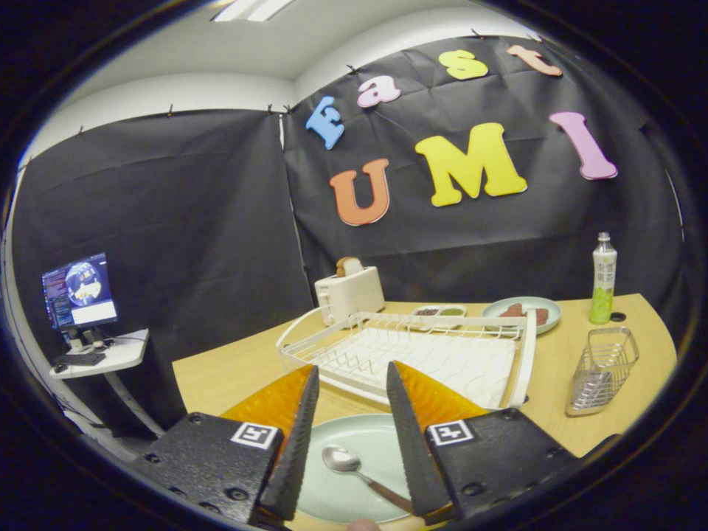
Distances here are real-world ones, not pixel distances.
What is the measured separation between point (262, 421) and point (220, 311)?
0.99 meters

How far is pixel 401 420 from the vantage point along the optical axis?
0.09 m

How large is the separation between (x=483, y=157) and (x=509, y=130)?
7.29 inches

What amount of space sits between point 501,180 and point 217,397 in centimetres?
102.8

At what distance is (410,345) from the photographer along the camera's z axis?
457 millimetres

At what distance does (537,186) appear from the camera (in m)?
0.55

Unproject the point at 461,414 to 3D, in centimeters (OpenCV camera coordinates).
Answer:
(4.8, 7.5, 7.6)

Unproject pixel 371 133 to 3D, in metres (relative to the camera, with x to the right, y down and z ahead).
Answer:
(0.077, -0.663, 0.888)

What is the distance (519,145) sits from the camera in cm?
55.4

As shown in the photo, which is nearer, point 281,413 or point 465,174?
point 281,413

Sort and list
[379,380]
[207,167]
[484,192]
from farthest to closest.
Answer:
[207,167], [484,192], [379,380]

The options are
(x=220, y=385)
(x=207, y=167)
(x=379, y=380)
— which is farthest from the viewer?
(x=207, y=167)

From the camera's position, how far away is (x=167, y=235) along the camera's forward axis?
76.0cm

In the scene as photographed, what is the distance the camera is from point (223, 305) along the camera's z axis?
2.966 ft

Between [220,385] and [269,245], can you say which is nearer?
[220,385]

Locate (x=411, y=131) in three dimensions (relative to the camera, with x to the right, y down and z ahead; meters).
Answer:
(0.230, -0.618, 0.789)

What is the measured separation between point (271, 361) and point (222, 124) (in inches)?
51.70

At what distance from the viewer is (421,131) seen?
76.5 centimetres

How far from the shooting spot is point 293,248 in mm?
1154

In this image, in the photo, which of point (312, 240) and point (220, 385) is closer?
point (220, 385)

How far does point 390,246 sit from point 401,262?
83 mm

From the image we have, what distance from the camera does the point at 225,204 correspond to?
0.94 m

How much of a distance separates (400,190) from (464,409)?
0.90m
